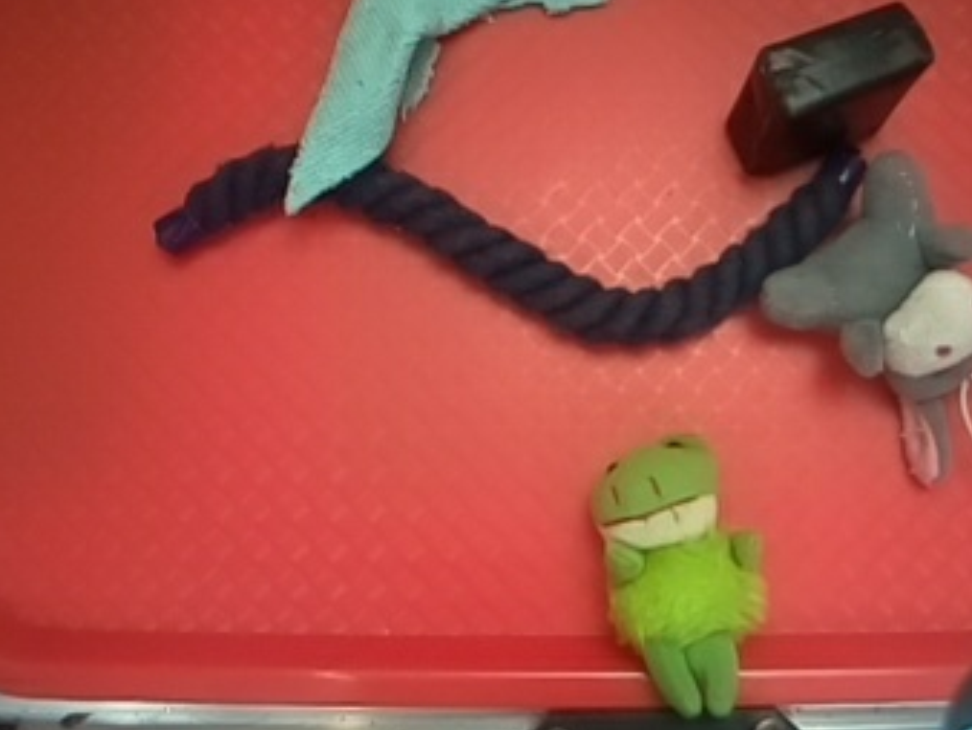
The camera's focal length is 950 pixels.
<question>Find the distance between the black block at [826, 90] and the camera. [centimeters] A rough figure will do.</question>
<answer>It's roughly 26 centimeters from the lens.</answer>
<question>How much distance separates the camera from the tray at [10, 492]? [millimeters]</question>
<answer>I'd say 287 millimeters.</answer>
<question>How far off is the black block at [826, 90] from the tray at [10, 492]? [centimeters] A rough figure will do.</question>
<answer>About 27 centimeters, straight-line.</answer>
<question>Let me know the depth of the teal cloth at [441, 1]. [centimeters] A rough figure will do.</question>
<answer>Looks like 29 centimeters.</answer>
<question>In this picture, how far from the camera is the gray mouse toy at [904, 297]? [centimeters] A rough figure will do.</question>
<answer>It's roughly 27 centimeters from the lens.</answer>
